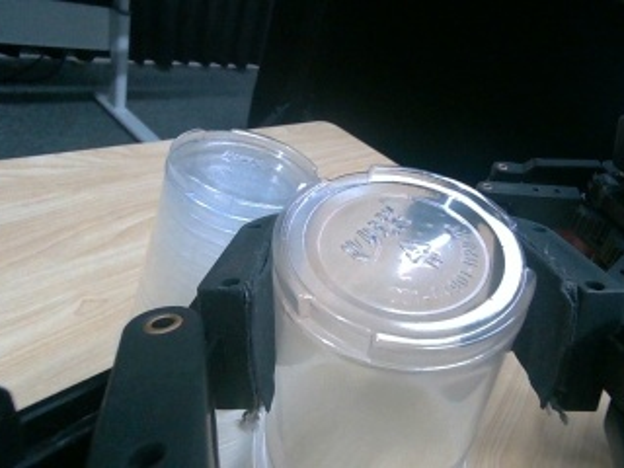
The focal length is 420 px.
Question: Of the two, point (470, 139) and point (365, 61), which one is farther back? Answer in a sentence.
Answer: That's point (365, 61).

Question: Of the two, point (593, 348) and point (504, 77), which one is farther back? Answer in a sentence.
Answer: That's point (504, 77).

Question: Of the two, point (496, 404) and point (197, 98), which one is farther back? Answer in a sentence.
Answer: That's point (197, 98).

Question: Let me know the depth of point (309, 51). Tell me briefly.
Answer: Close to 1.506 m.

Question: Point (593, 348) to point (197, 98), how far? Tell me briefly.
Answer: Roughly 2.218 m.

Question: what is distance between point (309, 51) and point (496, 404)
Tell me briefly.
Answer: Best guess: 1.425 m.

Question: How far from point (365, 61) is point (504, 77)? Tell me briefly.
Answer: Close to 0.464 m.

